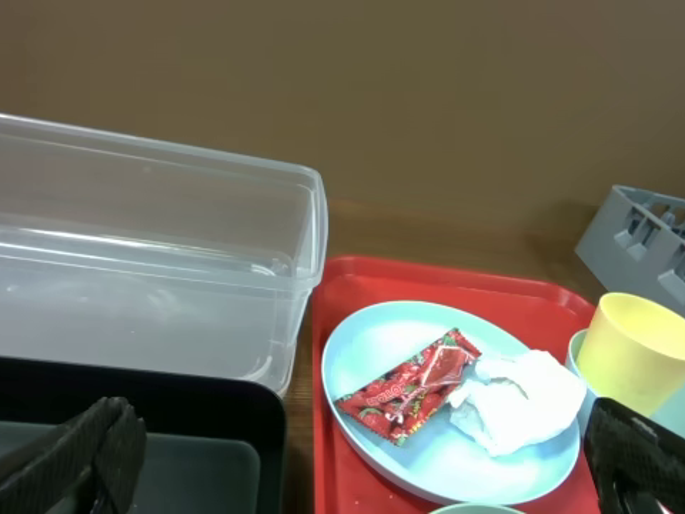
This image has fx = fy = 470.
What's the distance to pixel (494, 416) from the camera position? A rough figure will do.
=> Pixel (494, 416) sits about 297mm away.
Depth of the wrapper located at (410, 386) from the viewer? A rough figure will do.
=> Its depth is about 323mm.
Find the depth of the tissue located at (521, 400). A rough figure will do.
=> Roughly 301mm.
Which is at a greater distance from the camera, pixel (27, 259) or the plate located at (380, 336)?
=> The plate located at (380, 336) is more distant.
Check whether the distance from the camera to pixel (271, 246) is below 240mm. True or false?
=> false
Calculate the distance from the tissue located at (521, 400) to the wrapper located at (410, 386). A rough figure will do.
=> The distance is about 75mm.
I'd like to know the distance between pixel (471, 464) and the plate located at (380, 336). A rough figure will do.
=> It's about 124mm.
